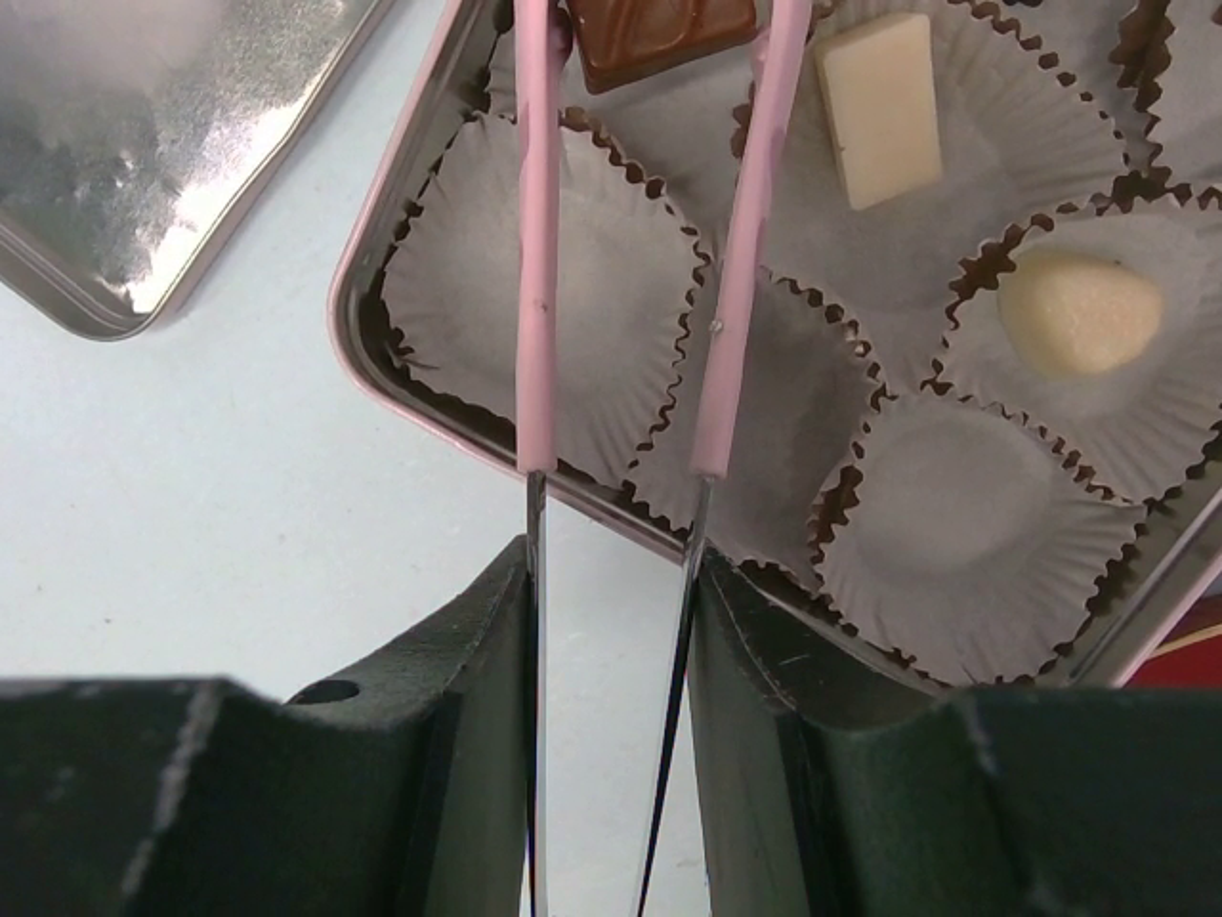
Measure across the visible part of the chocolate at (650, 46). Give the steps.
Physical span ≈ 3.0 cm
Endpoints: (579, 46), (732, 46)
Span in the image = 732 - 579 = 153 px
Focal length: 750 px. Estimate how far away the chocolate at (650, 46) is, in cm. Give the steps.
Depth = focal length * physical span / span in the image = 750 * 3.0 / 153 = 14.7 cm
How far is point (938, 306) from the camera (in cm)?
16.8
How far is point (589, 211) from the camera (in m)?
0.185
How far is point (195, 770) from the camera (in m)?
0.032
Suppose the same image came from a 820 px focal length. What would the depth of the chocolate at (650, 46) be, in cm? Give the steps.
Depth = focal length * physical span / span in the image = 820 * 3.0 / 153 = 16.1 cm
